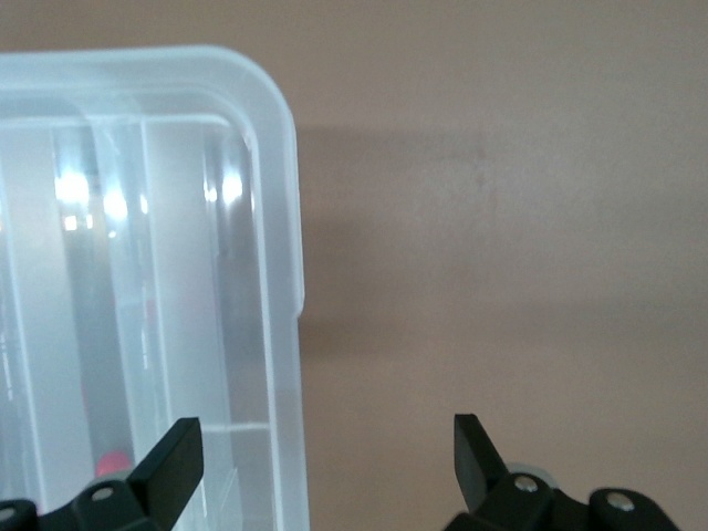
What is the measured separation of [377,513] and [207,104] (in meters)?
0.357

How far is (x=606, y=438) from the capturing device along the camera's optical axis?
364 millimetres

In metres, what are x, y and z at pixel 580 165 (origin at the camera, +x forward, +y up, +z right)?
(0.338, 0.081, 0.178)

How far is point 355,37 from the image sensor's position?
1.085 feet

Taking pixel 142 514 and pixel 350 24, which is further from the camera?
pixel 350 24

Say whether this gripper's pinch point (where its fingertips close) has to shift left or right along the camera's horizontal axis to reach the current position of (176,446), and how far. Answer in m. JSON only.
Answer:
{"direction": "left", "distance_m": 0.044}

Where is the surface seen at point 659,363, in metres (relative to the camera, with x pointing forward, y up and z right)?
(0.355, -0.081, 0.254)

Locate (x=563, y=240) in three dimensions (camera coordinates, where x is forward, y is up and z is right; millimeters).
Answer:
(345, 22, 167)

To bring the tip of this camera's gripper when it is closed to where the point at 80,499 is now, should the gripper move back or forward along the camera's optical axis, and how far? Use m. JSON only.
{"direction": "back", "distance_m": 0.061}

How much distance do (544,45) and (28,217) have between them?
1.320 feet

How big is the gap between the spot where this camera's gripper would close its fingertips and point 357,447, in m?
0.227

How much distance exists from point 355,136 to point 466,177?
0.308 ft

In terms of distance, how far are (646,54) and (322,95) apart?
0.828 feet

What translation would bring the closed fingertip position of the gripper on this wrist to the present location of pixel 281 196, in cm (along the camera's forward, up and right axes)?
(3.8, 9.3, -2.5)

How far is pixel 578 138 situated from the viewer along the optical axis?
33.6 centimetres

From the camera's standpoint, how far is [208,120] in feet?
0.939

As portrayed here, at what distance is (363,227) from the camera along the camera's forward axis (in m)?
0.348

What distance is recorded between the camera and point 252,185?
29.7cm

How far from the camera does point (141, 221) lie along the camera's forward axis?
0.304 m

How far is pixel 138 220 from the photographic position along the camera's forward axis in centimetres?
30.4

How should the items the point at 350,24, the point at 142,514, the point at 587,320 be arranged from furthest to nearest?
1. the point at 587,320
2. the point at 350,24
3. the point at 142,514

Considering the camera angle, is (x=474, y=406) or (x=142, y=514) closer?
(x=142, y=514)

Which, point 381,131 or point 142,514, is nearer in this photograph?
point 142,514

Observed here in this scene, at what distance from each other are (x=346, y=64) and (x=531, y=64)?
5.66 inches

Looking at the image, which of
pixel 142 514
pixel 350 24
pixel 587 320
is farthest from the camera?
pixel 587 320

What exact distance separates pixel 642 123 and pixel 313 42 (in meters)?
0.265

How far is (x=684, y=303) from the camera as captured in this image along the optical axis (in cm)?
34.9
